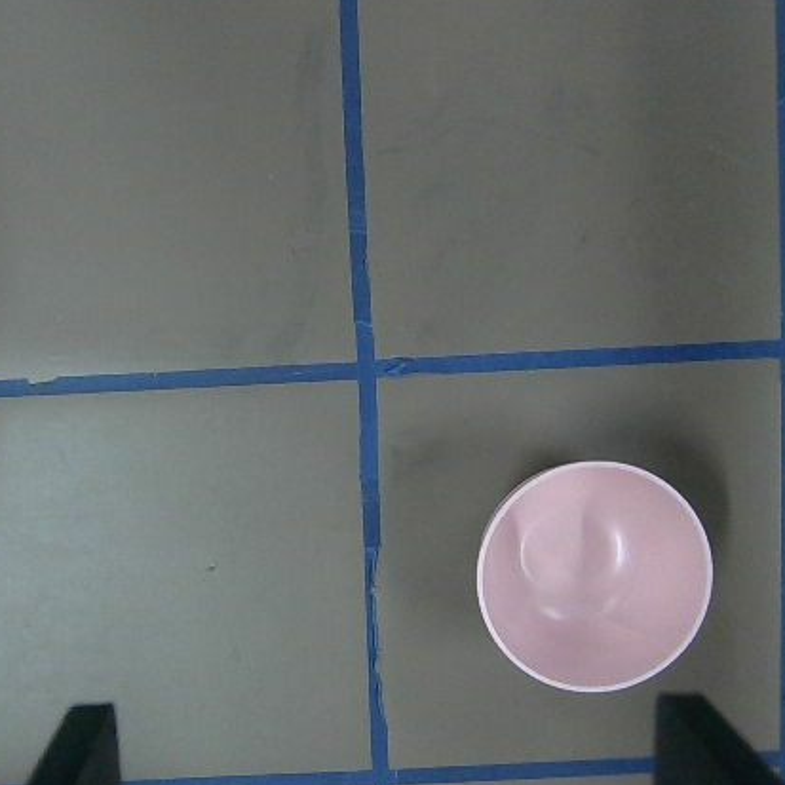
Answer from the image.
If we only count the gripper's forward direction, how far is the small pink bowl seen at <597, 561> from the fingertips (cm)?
33.6 centimetres

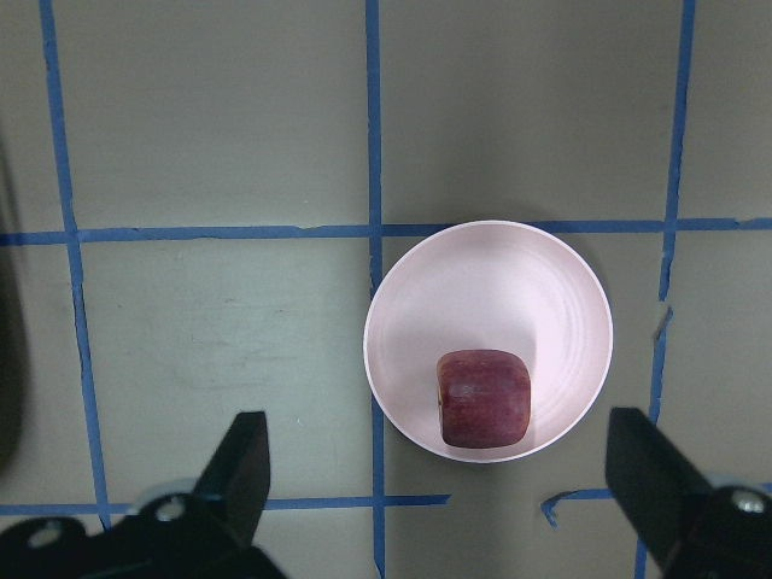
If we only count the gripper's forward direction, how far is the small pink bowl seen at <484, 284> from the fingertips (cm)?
30.4 centimetres

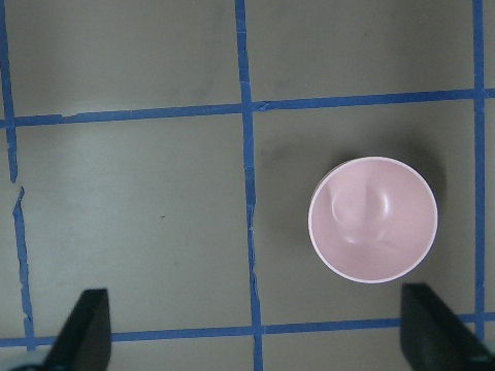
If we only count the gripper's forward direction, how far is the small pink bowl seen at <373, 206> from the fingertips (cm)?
33.2 centimetres

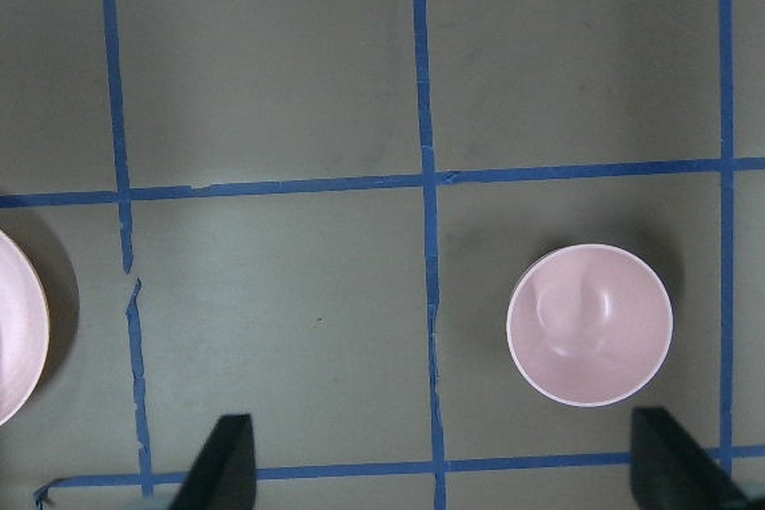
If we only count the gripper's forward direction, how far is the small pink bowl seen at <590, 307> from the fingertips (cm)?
33.5 centimetres

